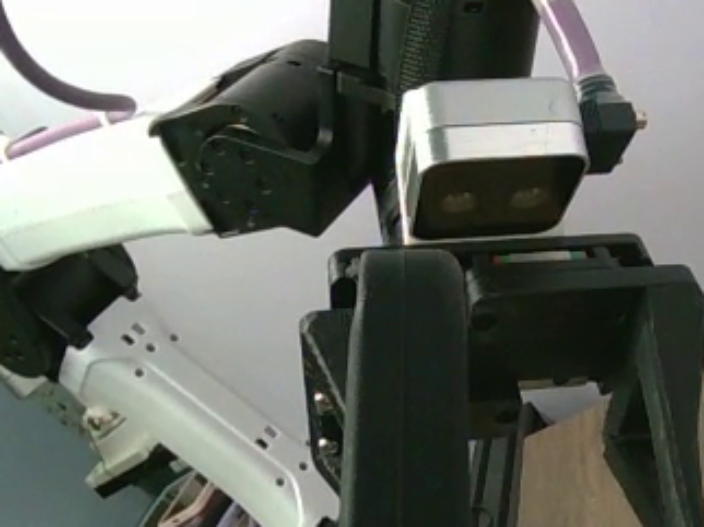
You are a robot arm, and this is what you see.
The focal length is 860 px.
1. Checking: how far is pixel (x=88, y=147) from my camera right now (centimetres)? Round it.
about 42 centimetres
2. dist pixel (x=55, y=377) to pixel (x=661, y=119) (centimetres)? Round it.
about 50 centimetres
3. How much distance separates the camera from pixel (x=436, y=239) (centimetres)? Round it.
about 24 centimetres
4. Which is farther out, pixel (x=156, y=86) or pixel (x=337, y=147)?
pixel (x=156, y=86)
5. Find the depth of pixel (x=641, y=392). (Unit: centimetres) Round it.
about 25 centimetres
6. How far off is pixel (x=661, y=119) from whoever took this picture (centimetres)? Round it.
about 70 centimetres
